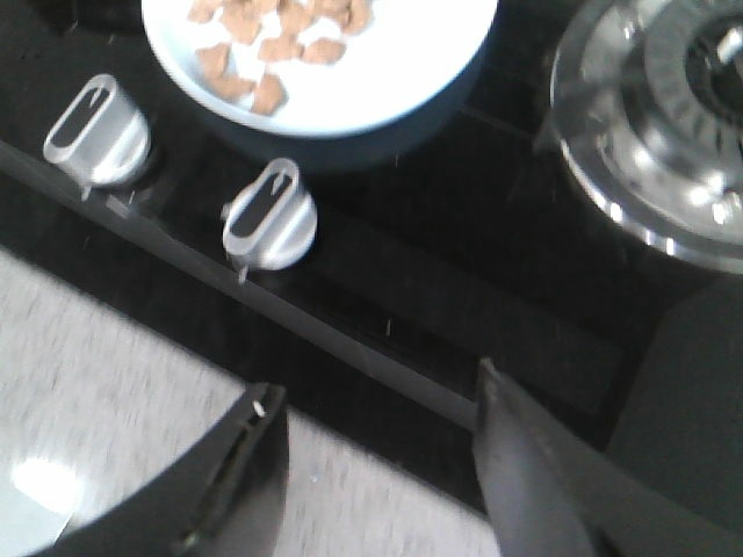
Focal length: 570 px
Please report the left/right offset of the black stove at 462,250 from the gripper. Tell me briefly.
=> For the black stove at 462,250: 42 mm to the right.
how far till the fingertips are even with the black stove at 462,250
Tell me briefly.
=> I'd say 164 mm.
